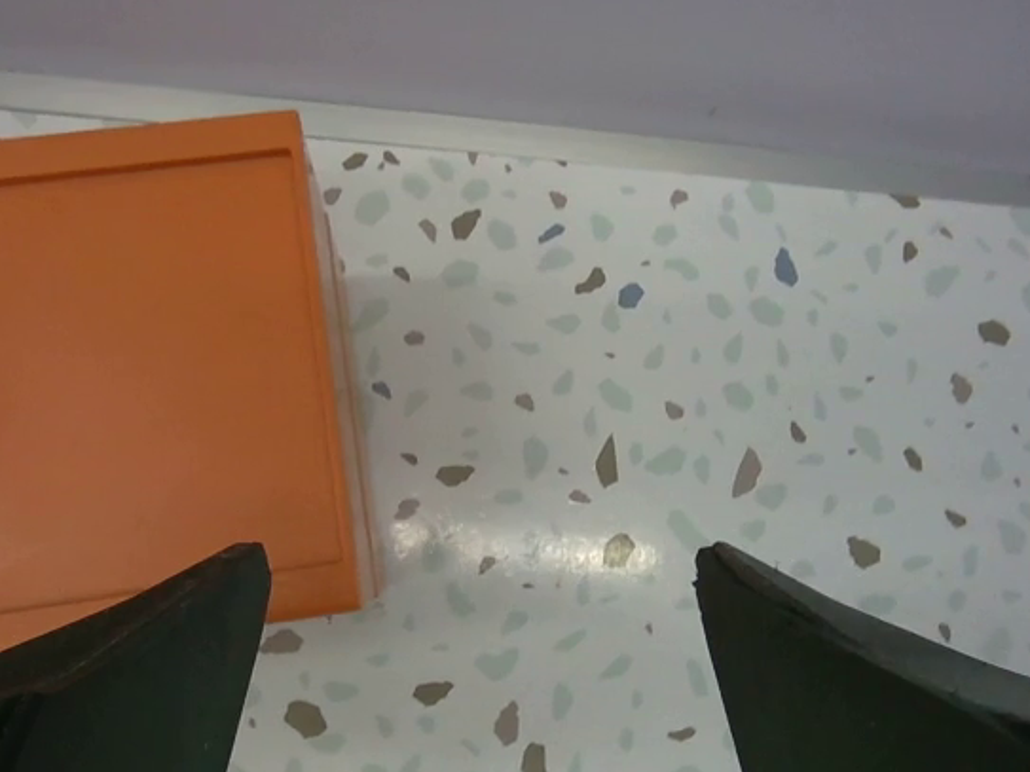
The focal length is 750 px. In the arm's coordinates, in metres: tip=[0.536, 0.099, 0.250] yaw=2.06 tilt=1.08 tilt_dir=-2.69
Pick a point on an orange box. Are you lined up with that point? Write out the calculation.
Orange box: pixel (110, 397)
Going straight down, the gripper lands at: (450, 595)
Offset right in the picture ~ -0.109 m
Offset up in the picture ~ 0.055 m
Picture right, in the arm's axes = (cos(yaw), sin(yaw)) = (cos(2.06), sin(2.06)) = (-0.470, 0.883)
Picture up, in the arm's axes = (-sin(yaw), cos(yaw)) = (-0.883, -0.470)
Move = offset right * picture right + offset up * picture up = -0.109 * (-0.470, 0.883) + 0.055 * (-0.883, -0.470) = (0.003, -0.122) m
Target = tip + move = (0.536, 0.099) + (0.003, -0.122) = (0.539, -0.023) m
Distance to move = sqrt(0.003**2 + (-0.122)**2) = 0.122 m
Lined up (within 0.02 m)? 0.122 >= 0.02, so no
